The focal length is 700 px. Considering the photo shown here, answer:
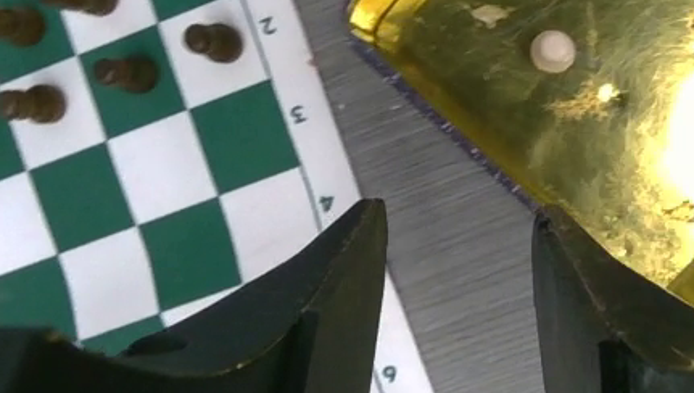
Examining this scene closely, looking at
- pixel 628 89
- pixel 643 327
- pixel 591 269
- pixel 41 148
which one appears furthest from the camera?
pixel 41 148

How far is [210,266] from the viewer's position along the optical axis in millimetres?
298

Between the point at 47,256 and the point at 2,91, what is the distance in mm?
72

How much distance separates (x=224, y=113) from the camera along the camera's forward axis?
289 millimetres

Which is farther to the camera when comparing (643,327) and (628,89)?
(628,89)

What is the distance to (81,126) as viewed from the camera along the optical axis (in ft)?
1.00

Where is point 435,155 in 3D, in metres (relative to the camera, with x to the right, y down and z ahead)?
(0.035, -0.016, 0.272)

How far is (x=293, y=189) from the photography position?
11.27 inches

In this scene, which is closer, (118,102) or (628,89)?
(628,89)

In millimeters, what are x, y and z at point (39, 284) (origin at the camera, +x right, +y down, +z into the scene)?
(-125, 35, 318)

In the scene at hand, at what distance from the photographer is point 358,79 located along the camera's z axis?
0.28 metres

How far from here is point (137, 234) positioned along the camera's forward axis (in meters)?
0.30

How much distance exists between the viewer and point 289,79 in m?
0.28

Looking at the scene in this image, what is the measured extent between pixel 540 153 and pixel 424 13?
0.229ft

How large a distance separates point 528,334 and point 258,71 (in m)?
0.15

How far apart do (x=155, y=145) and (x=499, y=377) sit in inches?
6.58

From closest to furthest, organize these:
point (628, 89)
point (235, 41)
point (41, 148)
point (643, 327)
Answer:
point (643, 327) → point (628, 89) → point (235, 41) → point (41, 148)

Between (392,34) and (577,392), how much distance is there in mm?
199

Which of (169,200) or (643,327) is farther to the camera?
(169,200)

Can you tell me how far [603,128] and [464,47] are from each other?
0.200 ft

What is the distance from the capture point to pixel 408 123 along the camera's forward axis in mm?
273

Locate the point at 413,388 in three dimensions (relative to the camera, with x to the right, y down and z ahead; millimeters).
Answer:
(28, 77, 286)

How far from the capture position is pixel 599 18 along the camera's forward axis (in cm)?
24.6
